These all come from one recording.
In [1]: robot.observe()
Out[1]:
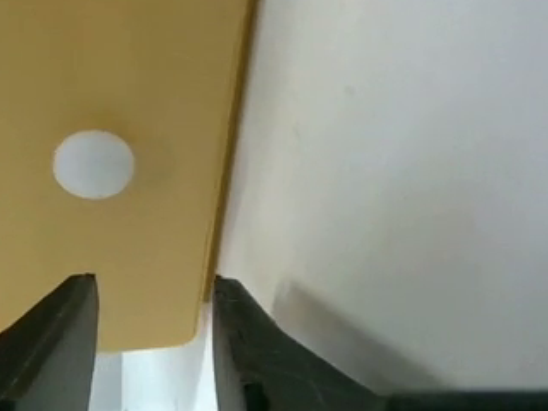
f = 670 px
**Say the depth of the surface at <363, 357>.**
It's about 115 millimetres away.

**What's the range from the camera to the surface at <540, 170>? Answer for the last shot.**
Somewhere near 72 millimetres.

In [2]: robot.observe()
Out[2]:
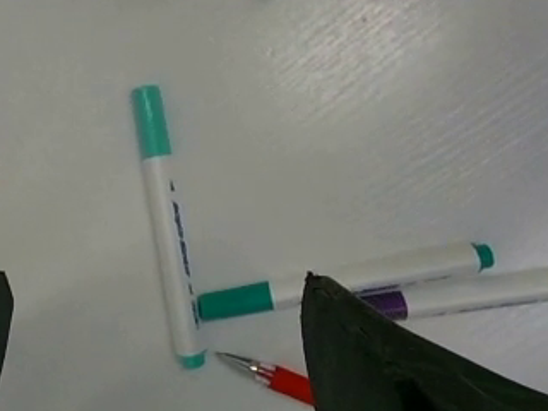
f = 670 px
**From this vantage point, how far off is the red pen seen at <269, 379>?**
About 290 millimetres from the camera.

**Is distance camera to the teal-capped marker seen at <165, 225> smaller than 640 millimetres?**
yes

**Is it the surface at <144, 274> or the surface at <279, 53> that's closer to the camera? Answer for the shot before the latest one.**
The surface at <279, 53> is in front.

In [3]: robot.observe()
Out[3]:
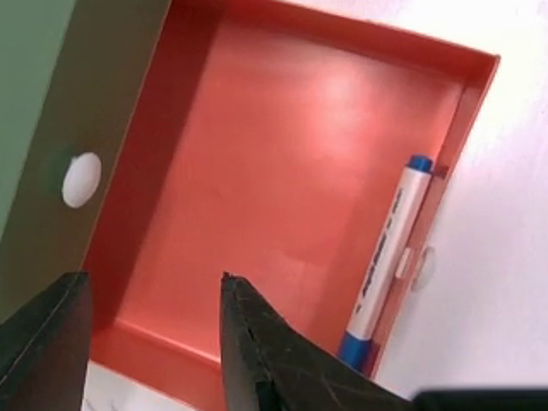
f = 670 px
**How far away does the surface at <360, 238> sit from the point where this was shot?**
Looks like 340 millimetres.

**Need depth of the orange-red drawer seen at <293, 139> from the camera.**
342 millimetres, roughly.

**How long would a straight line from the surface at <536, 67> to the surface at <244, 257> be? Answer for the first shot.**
123 millimetres or so.

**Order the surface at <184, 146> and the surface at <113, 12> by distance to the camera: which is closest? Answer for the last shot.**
That's the surface at <113, 12>.

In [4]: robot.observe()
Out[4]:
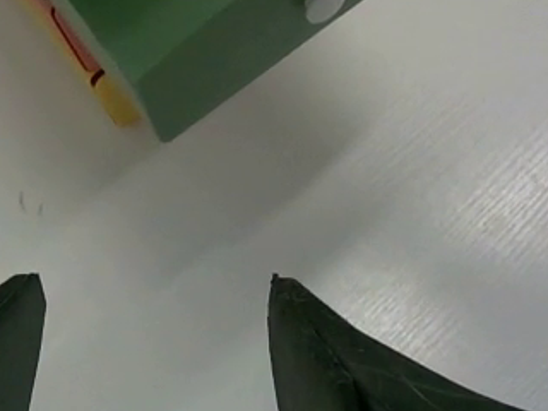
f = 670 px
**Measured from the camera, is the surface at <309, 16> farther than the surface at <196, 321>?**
no

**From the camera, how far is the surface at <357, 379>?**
Approximately 89 millimetres.

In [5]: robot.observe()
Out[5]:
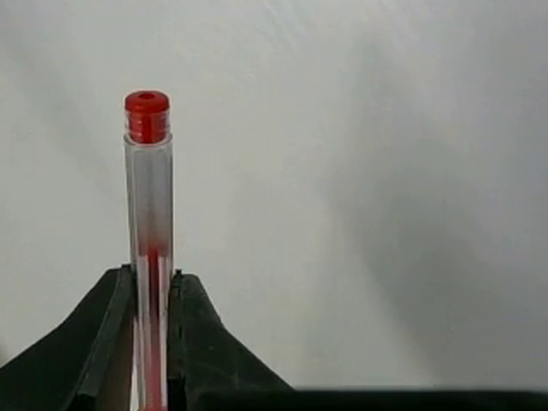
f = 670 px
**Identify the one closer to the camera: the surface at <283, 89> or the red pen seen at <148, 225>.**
The red pen seen at <148, 225> is closer to the camera.

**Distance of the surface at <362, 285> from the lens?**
The surface at <362, 285> sits about 245 millimetres away.

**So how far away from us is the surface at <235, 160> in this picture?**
244 millimetres, roughly.

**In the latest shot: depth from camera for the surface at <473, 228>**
The camera is 225 millimetres from the surface at <473, 228>.

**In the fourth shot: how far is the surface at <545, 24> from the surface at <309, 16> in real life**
Around 259 millimetres, point to point.

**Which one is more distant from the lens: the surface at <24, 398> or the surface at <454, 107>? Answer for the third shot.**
The more distant is the surface at <454, 107>.

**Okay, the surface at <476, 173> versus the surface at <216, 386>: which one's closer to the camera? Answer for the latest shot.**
The surface at <216, 386> is nearer the lens.

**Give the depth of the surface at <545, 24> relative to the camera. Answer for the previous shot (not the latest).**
Roughly 487 millimetres.

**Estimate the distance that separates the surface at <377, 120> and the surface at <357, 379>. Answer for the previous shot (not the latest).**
Roughly 393 millimetres in a straight line.

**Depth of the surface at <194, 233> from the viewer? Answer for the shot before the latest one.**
About 449 millimetres.

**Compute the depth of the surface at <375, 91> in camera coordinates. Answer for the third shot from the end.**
334 millimetres from the camera.

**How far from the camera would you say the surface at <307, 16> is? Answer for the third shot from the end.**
About 298 millimetres from the camera.

